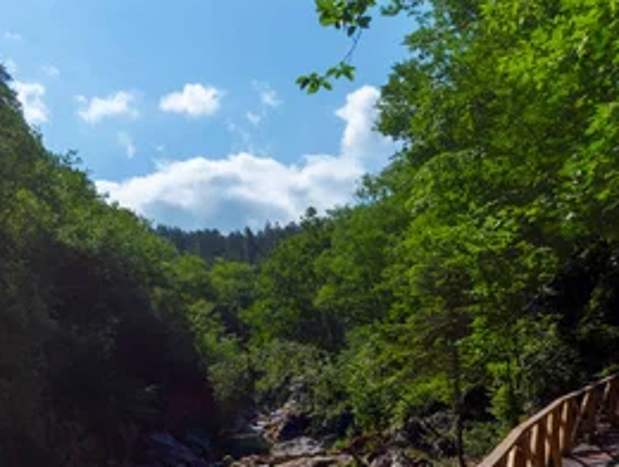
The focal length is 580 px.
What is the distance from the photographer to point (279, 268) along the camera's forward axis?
56.0 metres

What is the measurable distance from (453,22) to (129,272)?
22592 millimetres

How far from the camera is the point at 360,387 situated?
1978 centimetres

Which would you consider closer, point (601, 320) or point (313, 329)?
point (601, 320)

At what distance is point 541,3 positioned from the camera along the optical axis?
9.44 metres

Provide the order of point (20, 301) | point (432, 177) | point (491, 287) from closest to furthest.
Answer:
1. point (491, 287)
2. point (432, 177)
3. point (20, 301)

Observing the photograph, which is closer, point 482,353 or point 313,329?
point 482,353

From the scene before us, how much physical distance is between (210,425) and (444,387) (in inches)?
1058

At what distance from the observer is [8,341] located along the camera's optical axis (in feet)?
71.3

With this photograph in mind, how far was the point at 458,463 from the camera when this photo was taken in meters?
12.5

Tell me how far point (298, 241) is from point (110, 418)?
3088 centimetres

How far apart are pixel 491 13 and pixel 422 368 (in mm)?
7327

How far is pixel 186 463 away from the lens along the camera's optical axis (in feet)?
95.9

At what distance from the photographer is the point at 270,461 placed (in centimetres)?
2781

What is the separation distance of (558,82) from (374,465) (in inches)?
450

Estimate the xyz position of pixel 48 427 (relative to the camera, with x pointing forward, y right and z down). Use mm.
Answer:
(24049, -11961, 8889)

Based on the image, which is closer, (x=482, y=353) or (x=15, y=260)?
(x=482, y=353)

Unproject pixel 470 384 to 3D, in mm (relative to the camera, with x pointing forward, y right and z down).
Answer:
(13638, 3523, 3541)

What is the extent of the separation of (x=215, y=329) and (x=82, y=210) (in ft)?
66.1

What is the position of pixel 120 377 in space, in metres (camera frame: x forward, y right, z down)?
(29.14, -10.21, 7.77)

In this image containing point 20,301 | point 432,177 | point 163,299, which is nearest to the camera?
point 432,177

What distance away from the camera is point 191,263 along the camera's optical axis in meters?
63.0

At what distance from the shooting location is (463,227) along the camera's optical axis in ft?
35.7
